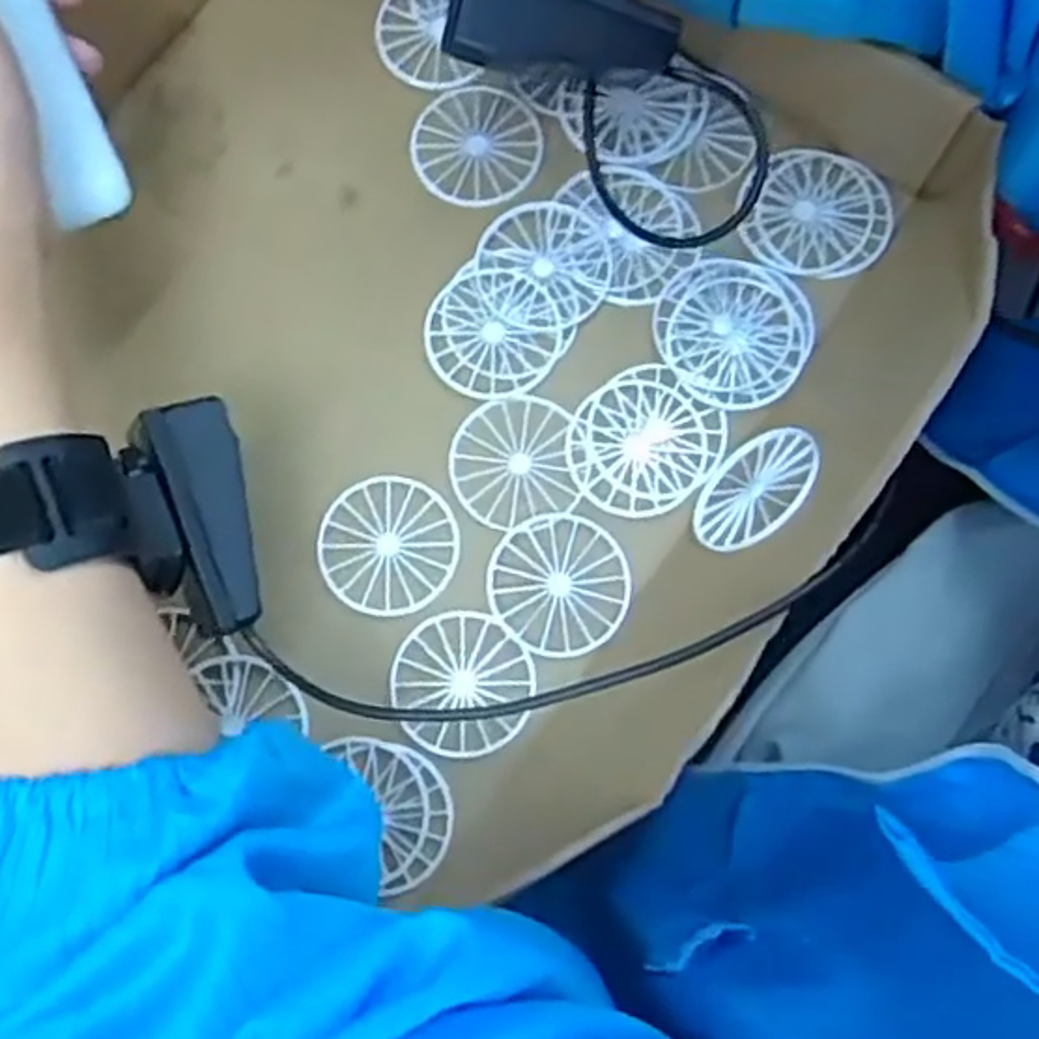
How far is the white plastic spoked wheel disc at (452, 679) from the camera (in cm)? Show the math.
Edge pixels: (388, 685), (538, 686)
Actual size ≈ 5.2 cm
Apparent size = √((538 - 388)² + (686 - 685)²) = 150 px
Focal length ≈ 1090 px
Depth = focal length · actual size / apparent size = 1090 · 5.2 / 150 = 37.8 cm
